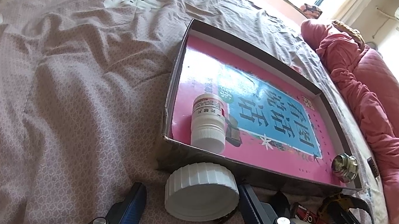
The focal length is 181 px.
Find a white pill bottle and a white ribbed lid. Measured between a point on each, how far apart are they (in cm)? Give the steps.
White pill bottle: pixel (208, 119), depth ≈ 13.0 cm
White ribbed lid: pixel (200, 192), depth ≈ 10.2 cm
Gap in the image plane ≈ 4.6 cm
Depth gap = 13.0 − 10.2 = 2.8 cm
Straight-line distance = √(gap in the image plane² + depth gap²) = √(4.6² + 2.8²) = 5.4 cm
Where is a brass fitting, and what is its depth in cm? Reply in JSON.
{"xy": [344, 167], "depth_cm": 18.4}
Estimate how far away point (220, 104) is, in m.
0.142
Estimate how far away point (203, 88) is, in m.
0.188
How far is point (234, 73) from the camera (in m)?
0.232
